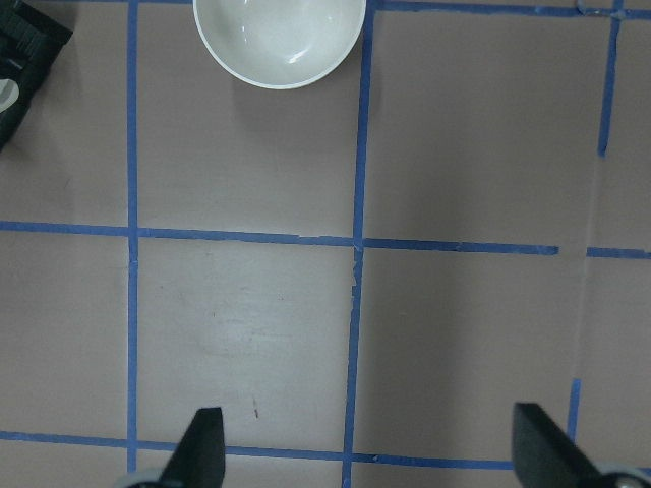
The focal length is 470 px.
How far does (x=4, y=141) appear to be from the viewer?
0.489 metres

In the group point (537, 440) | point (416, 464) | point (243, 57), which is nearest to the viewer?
point (537, 440)

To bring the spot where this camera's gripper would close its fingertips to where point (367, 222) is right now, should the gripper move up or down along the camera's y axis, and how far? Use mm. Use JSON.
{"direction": "up", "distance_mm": 82}

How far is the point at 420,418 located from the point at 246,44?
1.416 ft

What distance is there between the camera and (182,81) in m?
0.486

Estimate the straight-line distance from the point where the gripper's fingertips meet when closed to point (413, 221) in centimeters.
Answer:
35.2

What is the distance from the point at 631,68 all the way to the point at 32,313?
2.232ft

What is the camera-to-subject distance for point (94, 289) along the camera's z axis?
1.678 ft

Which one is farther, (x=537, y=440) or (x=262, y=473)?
(x=262, y=473)

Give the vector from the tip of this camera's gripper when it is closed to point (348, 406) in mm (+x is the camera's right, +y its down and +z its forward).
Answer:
(10, 118, 357)

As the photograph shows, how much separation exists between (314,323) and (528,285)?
0.755 feet

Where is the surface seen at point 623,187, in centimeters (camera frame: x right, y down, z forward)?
(30.4, -6.0, 48.5)

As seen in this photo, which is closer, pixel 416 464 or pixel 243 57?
pixel 243 57

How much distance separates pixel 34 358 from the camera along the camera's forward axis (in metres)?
0.522

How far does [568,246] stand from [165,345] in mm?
443

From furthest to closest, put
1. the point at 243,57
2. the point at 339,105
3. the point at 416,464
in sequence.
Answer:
the point at 416,464 > the point at 339,105 > the point at 243,57

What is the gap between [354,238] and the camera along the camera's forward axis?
1.633 feet

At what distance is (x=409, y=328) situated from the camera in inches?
19.93

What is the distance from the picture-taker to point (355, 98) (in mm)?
483

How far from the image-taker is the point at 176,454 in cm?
11.7

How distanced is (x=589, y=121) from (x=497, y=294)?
0.199 meters

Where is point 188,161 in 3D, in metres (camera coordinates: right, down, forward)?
(-0.146, -0.089, 0.494)

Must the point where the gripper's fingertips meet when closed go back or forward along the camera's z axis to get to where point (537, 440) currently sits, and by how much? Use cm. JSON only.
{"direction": "back", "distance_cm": 3.4}

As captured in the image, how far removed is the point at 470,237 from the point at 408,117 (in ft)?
0.460

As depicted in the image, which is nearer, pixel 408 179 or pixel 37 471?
pixel 408 179

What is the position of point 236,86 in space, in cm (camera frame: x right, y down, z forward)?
(-9.4, -16.4, 48.5)

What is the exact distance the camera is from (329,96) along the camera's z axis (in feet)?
1.587
